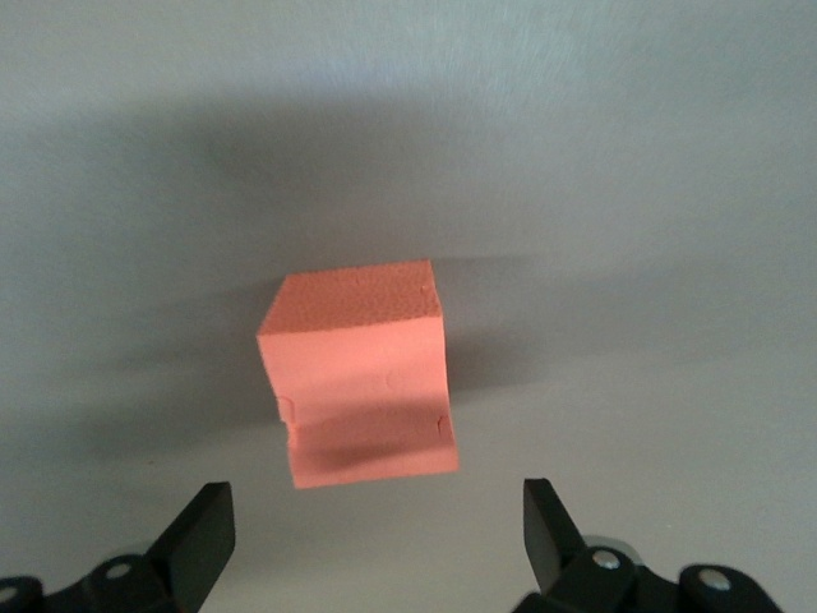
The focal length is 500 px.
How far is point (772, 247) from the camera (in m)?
0.21
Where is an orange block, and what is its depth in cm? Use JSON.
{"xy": [350, 337], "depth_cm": 16.3}
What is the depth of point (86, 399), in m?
0.23
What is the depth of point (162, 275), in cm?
20.5
